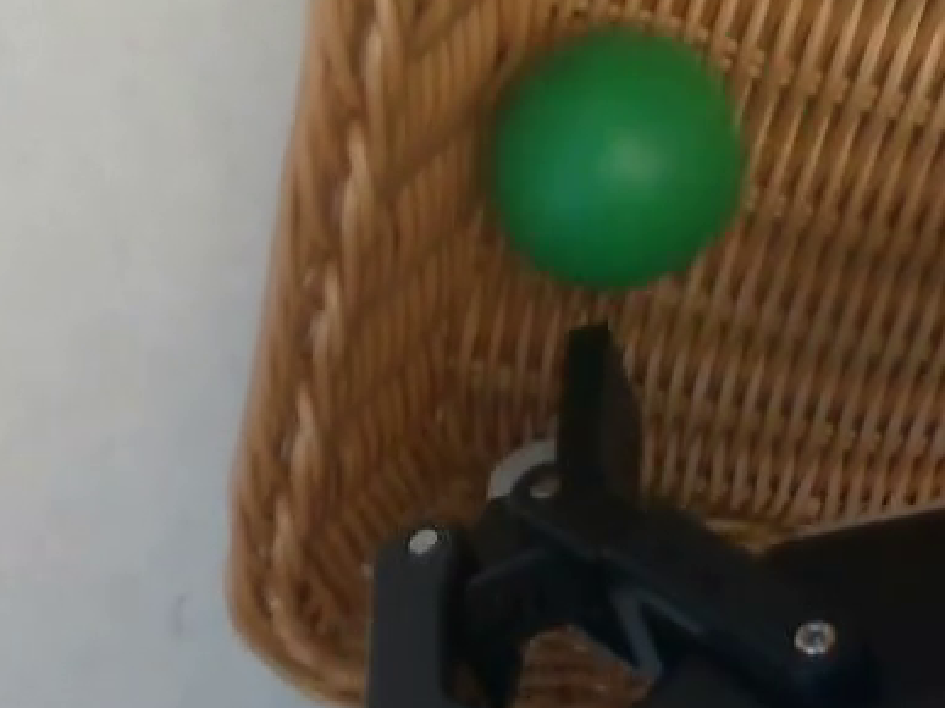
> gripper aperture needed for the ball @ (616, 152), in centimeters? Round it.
Looks like 5 cm.
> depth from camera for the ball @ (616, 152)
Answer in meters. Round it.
Somewhere near 0.25 m.
